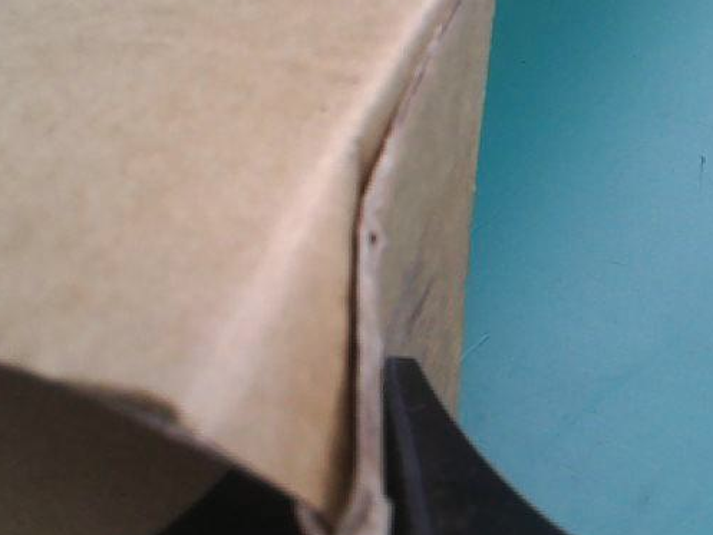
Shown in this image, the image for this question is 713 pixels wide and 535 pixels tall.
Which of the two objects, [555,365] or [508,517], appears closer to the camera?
[508,517]

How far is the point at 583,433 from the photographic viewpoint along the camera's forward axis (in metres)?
0.246

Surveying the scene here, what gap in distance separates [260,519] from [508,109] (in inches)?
11.00

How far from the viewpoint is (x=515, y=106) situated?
323 mm

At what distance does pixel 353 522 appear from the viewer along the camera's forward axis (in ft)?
0.268

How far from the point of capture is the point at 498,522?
74 millimetres

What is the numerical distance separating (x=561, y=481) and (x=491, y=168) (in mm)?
132

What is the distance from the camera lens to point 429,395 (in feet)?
0.341

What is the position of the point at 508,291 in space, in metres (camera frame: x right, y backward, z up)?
(0.059, -0.276, -0.009)

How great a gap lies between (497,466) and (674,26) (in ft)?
0.753

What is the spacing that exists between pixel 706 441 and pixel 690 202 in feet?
0.317

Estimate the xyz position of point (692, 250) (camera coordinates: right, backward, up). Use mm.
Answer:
(129, -276, 7)

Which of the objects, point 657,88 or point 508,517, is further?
point 657,88

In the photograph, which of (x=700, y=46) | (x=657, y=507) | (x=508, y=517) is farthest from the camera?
(x=700, y=46)

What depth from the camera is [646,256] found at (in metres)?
0.277

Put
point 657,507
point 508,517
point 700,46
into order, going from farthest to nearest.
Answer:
1. point 700,46
2. point 657,507
3. point 508,517

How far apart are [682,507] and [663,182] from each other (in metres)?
0.128

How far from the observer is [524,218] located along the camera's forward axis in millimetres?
292

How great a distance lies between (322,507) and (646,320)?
0.217 m

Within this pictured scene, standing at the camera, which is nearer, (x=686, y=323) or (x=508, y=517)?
(x=508, y=517)

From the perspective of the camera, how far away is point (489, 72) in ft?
1.103

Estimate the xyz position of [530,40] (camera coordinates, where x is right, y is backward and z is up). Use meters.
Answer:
(0.085, -0.343, 0.111)

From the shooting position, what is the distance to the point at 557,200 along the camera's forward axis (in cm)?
29.5
